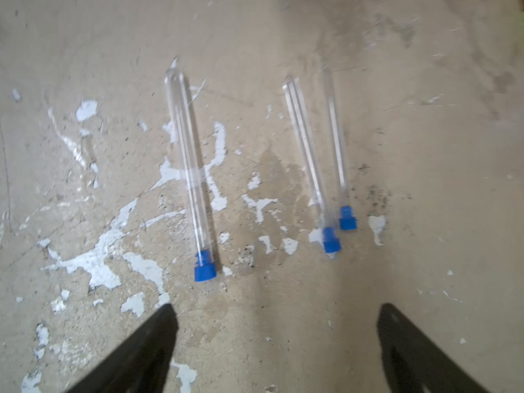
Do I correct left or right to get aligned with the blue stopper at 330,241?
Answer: right
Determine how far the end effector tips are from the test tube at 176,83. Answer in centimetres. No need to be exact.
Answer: 19 centimetres
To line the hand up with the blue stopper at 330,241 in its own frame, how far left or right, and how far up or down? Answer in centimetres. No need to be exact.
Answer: 5 centimetres to the right, then 5 centimetres down
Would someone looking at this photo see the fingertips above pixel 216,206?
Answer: no
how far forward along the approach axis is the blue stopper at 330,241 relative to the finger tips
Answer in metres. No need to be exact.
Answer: 0.11 metres
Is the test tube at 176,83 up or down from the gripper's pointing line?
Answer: up
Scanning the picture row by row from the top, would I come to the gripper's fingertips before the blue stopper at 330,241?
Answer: no
